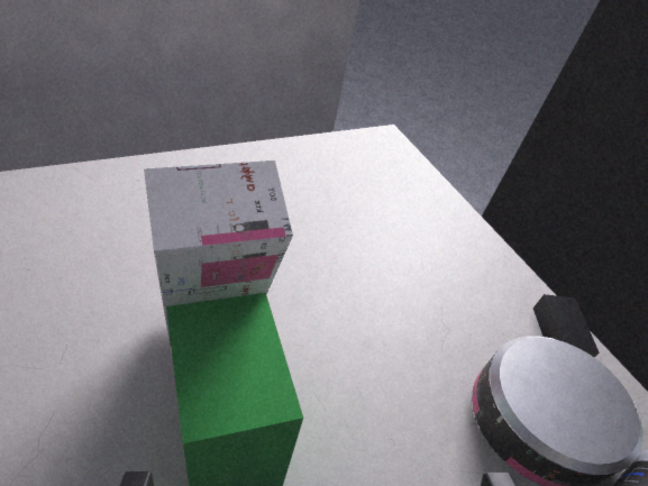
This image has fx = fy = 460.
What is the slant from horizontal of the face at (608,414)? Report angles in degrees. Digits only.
0
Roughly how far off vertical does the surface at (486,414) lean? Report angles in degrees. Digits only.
0
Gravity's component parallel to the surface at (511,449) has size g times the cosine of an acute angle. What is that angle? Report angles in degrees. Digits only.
0
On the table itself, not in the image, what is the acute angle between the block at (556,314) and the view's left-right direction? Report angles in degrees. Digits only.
89
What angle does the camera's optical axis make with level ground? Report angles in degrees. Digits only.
43
